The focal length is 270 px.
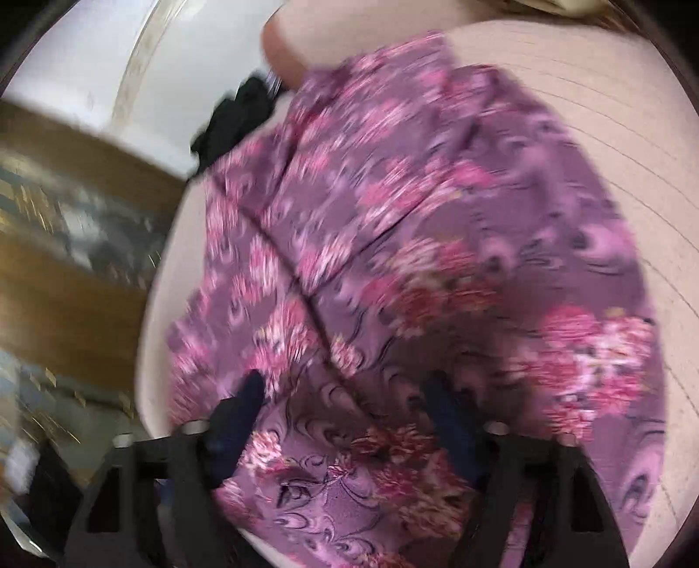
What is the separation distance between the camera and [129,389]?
0.80 metres

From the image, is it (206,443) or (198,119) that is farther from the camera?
(198,119)

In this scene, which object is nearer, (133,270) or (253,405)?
(253,405)

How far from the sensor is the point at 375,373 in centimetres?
11.0

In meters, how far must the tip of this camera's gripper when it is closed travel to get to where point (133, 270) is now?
1.08

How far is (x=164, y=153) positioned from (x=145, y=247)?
428 mm

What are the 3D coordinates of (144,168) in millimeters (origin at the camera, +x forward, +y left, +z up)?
(797, 856, 544)

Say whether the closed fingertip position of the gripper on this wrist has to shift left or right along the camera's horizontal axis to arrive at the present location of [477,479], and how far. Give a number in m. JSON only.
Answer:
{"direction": "right", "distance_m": 0.033}

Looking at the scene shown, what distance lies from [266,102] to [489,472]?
24.79 inches

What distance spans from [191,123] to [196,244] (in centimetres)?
73.3

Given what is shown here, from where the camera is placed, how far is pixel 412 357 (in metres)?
0.10

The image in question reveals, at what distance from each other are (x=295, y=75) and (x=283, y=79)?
3.5cm

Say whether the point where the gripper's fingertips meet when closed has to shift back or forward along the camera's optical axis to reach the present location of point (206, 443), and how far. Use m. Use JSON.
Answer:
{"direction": "back", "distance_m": 0.071}

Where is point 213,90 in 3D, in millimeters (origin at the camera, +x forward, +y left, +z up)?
(619, 449, 697)

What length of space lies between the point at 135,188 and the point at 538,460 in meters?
1.28

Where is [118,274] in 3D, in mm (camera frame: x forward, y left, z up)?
(750, 877, 85)

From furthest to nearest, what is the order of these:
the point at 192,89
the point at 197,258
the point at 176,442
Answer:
the point at 192,89
the point at 197,258
the point at 176,442

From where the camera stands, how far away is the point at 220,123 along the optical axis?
0.47 m

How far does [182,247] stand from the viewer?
0.49 metres

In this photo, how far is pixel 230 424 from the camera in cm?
6.7

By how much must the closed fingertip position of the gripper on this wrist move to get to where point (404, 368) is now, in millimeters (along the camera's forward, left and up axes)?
(-26, -22, 8)

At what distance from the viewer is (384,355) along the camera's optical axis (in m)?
0.11

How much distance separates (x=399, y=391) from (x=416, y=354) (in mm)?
17

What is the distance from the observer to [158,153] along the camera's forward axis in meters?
0.82

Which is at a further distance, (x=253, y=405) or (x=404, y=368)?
(x=404, y=368)

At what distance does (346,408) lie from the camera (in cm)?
10.9

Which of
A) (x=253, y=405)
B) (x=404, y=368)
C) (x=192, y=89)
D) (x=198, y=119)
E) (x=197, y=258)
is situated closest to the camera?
(x=253, y=405)
